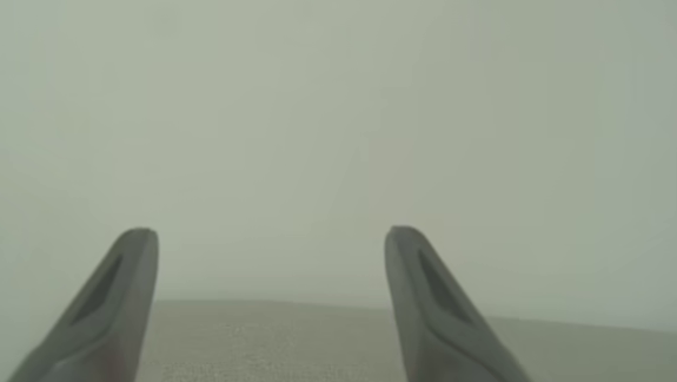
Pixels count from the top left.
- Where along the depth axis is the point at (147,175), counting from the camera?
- I'd say 486 millimeters.
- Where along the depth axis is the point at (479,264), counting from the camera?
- I'd say 609 millimeters.
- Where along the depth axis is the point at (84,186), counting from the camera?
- I'd say 476 millimeters.
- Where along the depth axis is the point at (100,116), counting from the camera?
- I'd say 457 millimeters.
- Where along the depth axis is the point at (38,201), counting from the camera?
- I'd say 469 millimeters.
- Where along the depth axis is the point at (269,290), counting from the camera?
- I'd say 559 millimeters.
